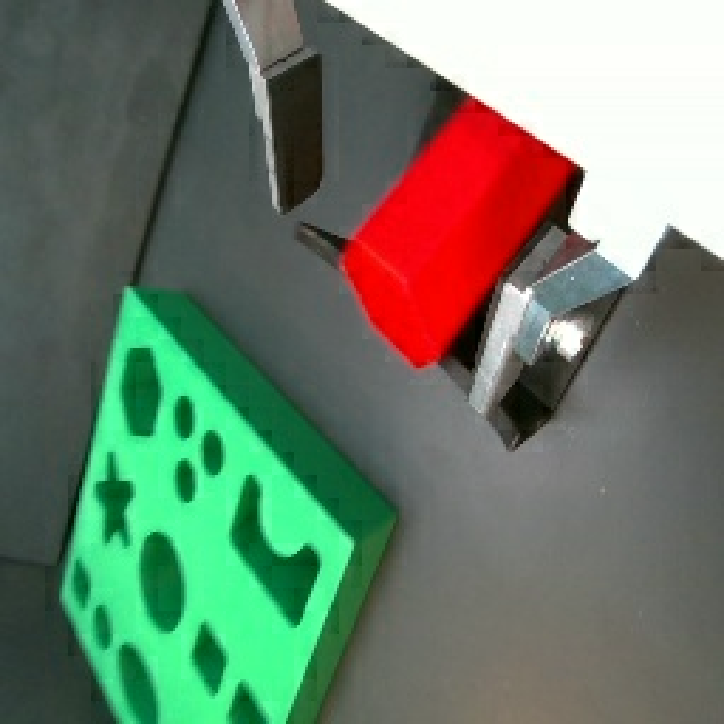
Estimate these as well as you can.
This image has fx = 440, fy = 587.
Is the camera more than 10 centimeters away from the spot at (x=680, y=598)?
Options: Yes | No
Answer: Yes
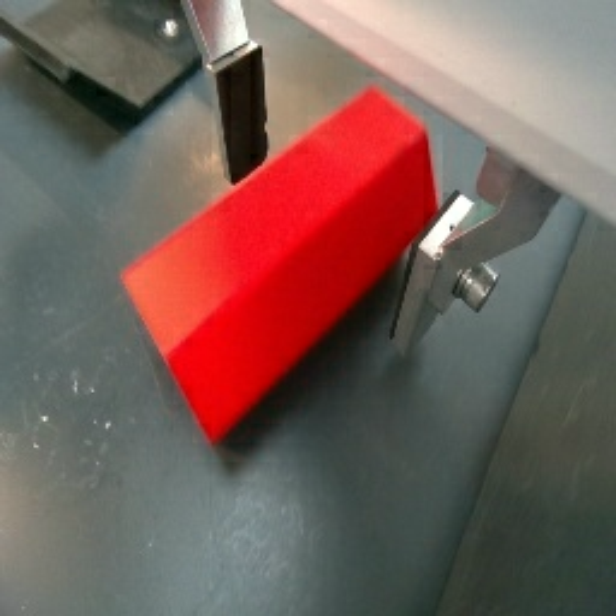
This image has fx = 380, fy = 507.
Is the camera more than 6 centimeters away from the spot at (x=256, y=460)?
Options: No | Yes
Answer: Yes
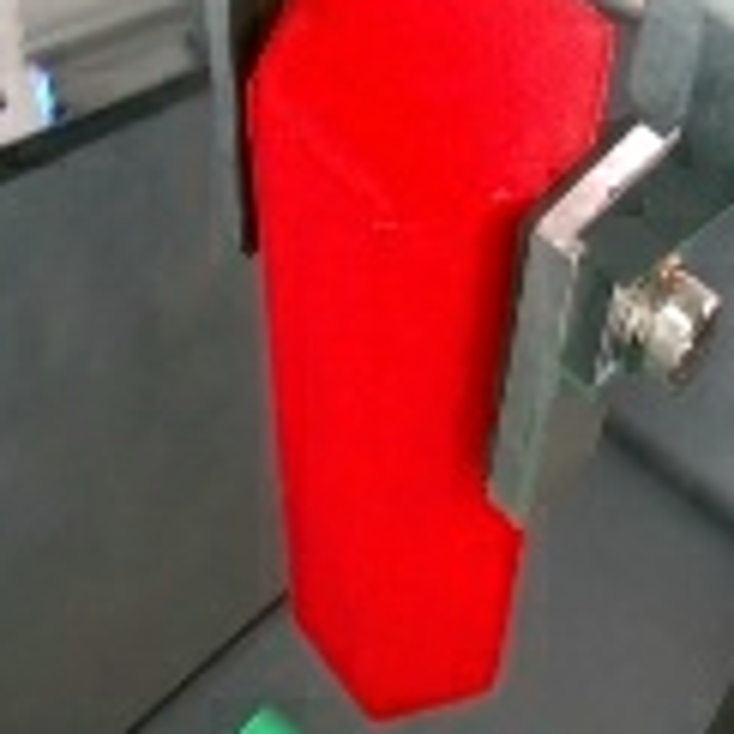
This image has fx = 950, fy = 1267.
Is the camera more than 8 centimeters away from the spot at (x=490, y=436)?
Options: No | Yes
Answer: Yes
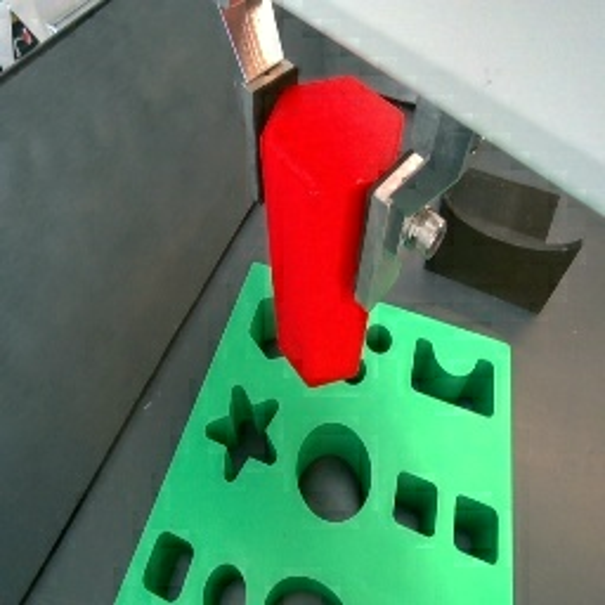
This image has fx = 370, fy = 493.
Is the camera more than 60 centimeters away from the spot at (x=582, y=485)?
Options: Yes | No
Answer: No
